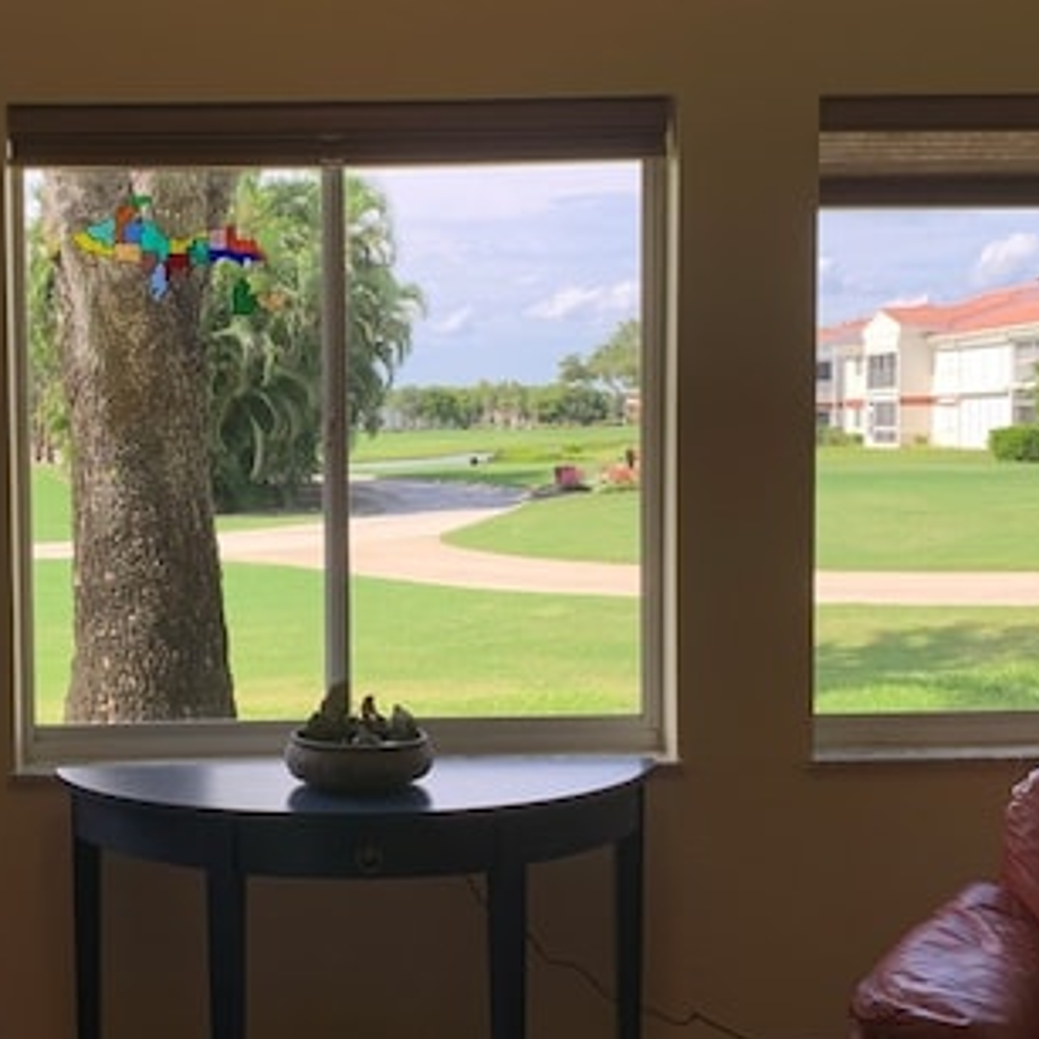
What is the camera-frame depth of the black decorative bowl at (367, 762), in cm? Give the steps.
Edge pixels: (285, 764), (432, 764)
Physical size across the view ≈ 24.0 cm
Size in pixels = 432 - 285 = 147 px
Focal length ≈ 1490 px
Distance from the camera = focal length * physical size / size in pixels = 1490 * 24.0 / 147 = 243.3 cm
